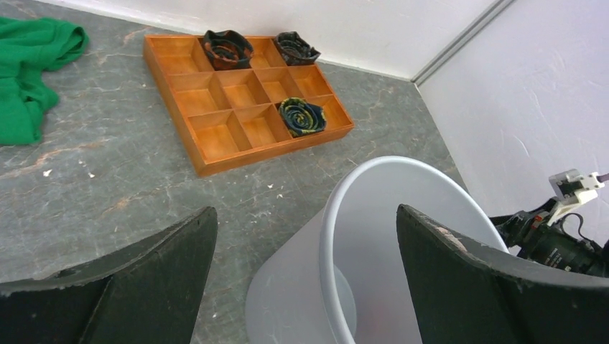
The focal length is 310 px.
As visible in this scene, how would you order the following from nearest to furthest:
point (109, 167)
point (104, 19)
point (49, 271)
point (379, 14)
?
point (49, 271) → point (109, 167) → point (104, 19) → point (379, 14)

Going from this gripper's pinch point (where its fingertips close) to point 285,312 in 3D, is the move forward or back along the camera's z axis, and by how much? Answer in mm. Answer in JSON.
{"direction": "forward", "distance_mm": 154}

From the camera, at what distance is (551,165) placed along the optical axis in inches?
28.89

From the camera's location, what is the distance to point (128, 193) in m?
0.437

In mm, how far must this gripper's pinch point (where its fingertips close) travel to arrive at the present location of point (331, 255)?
94

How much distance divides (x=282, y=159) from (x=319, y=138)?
9.2 cm

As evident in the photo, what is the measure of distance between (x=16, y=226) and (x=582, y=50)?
1.061 meters

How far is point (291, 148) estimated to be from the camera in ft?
1.972

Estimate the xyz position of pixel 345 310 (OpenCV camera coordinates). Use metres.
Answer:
(0.059, 0.229, 0.514)

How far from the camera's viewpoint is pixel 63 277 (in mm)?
71

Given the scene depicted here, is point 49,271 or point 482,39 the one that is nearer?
point 49,271

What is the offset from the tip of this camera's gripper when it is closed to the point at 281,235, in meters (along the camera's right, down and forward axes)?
(-0.044, 0.087, 0.375)

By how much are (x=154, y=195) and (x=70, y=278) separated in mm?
420

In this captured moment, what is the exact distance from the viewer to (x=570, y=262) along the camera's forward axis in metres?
0.397

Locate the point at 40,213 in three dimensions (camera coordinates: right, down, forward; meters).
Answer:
(-0.330, 0.050, 0.377)

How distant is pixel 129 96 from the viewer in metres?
0.505

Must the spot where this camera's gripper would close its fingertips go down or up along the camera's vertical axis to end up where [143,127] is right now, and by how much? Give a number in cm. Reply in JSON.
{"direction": "up", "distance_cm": 9.2}

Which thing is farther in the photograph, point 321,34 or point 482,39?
point 482,39

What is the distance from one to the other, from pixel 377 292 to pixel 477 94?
2.242 feet

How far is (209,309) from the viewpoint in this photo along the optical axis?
0.418 m

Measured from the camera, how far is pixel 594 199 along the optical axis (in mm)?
671

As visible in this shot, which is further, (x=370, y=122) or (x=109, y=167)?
(x=370, y=122)

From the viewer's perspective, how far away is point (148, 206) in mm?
442

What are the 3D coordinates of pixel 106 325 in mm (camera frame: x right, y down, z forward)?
(-45, 34, 68)

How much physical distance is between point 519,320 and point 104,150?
51.8 cm

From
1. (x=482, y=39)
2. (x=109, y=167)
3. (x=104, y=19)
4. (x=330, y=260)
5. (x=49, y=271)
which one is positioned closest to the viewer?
(x=330, y=260)

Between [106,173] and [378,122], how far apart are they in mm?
608
